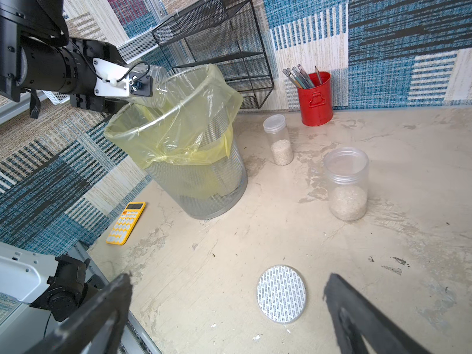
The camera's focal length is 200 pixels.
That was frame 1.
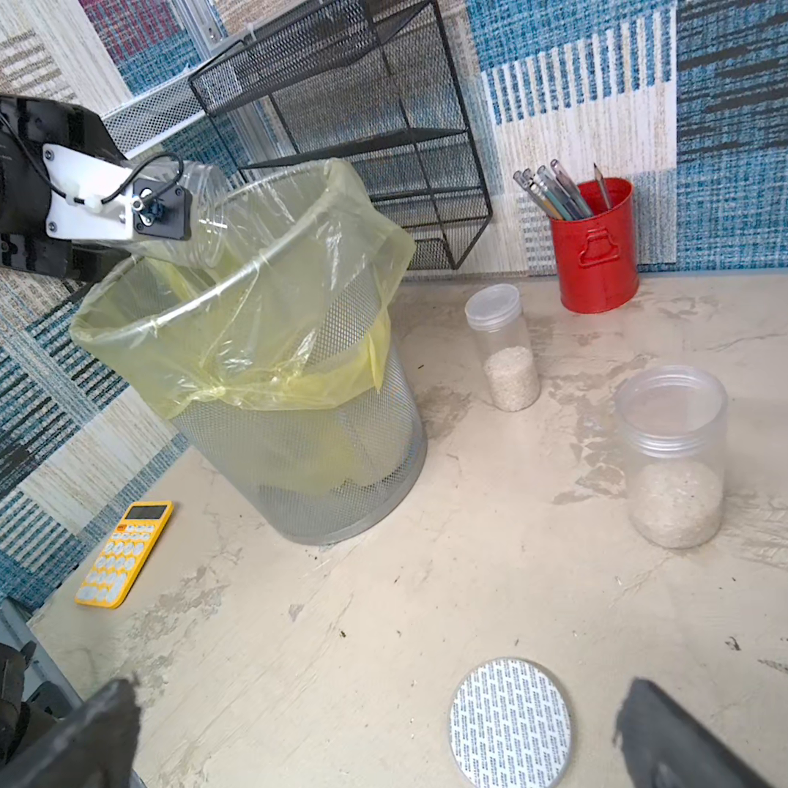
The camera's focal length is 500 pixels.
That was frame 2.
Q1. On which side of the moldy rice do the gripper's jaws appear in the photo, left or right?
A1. left

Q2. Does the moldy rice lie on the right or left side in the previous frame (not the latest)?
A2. right

